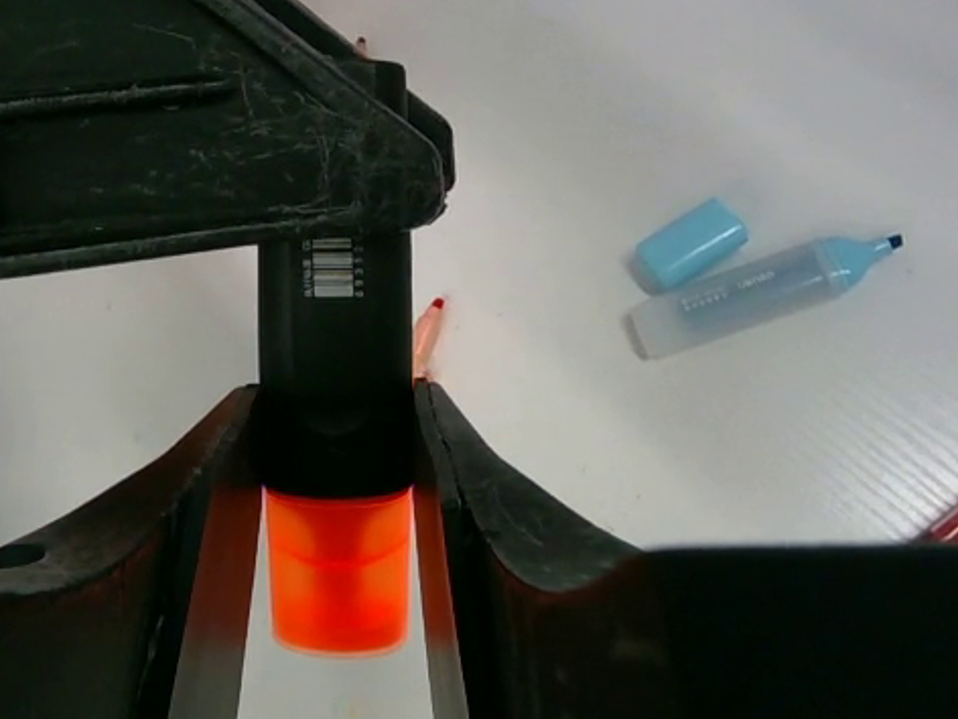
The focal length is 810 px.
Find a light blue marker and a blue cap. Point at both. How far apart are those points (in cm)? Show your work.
Light blue marker: pixel (762, 291), depth: about 31.1 cm
Blue cap: pixel (703, 236), depth: about 32.2 cm
Offset in the image plane: about 2.9 cm
Depth offset = 32.2 - 31.1 = 1.1 cm
Total distance = sqrt(offset in the image plane^2 + depth offset^2) = sqrt(2.9^2 + 1.1^2) = 3.1 cm
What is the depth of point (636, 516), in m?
0.310
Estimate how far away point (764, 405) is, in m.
0.305
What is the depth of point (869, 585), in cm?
3.3
